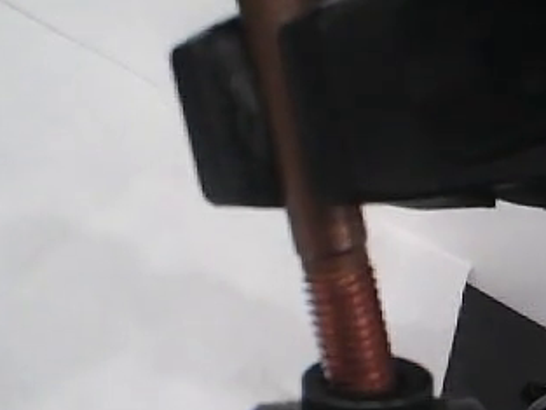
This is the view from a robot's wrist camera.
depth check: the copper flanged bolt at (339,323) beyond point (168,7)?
no
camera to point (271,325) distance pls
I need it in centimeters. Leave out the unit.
62.8
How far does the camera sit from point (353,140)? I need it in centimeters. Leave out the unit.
11.3
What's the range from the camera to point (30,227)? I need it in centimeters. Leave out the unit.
60.9
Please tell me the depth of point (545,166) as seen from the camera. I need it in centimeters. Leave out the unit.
12.7
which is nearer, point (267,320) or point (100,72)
point (267,320)
